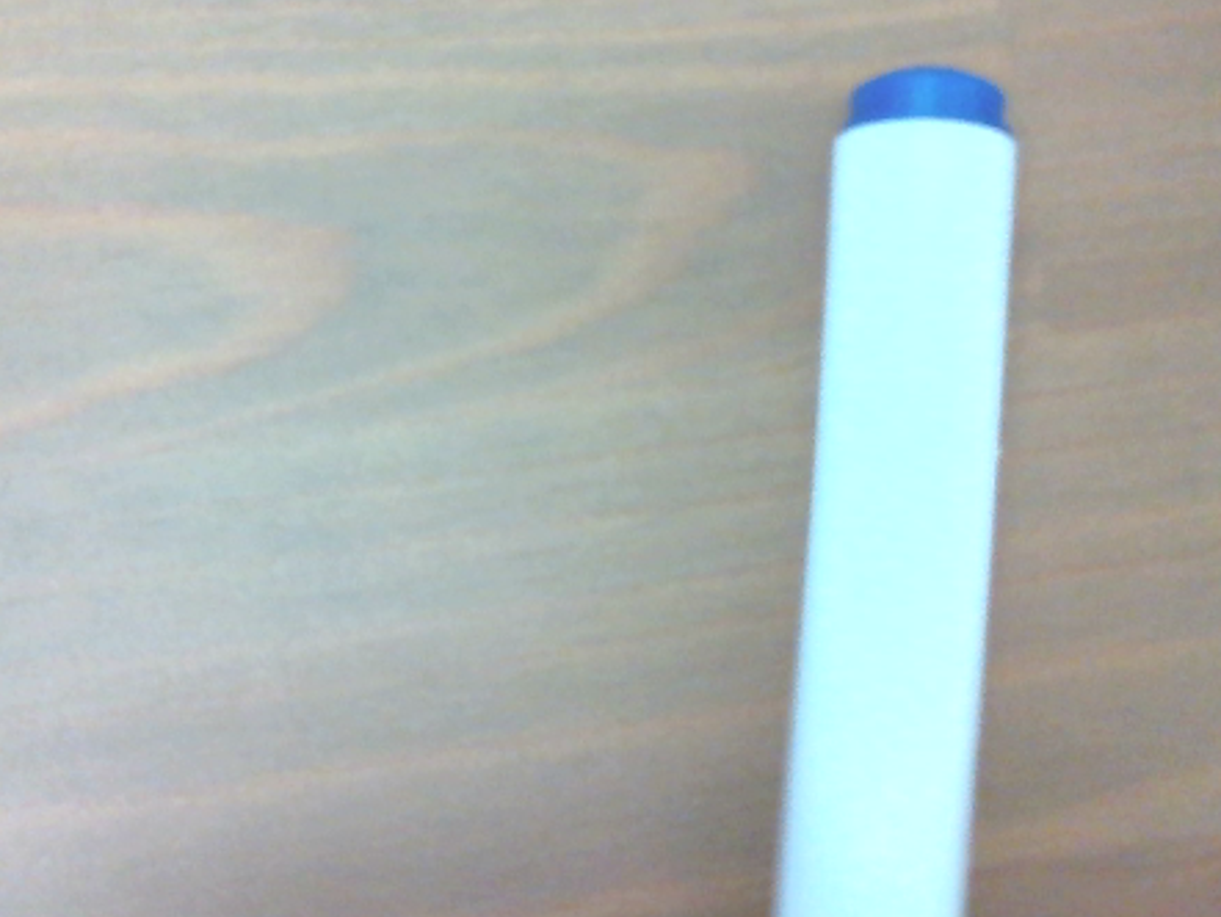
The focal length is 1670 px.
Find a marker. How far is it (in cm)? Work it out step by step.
Location: (904, 556)
Endpoints: (807, 556), (989, 570)
Size in the image = √((989 - 807)² + (570 - 556)²) = 183 px
Physical size ≈ 1.6 cm
Distance from the camera = focal length · physical size / size in the image = 1670 · 1.6 / 183 = 14.6 cm
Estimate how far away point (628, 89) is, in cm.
16.7
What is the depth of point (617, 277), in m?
0.164
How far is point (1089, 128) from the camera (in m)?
0.167
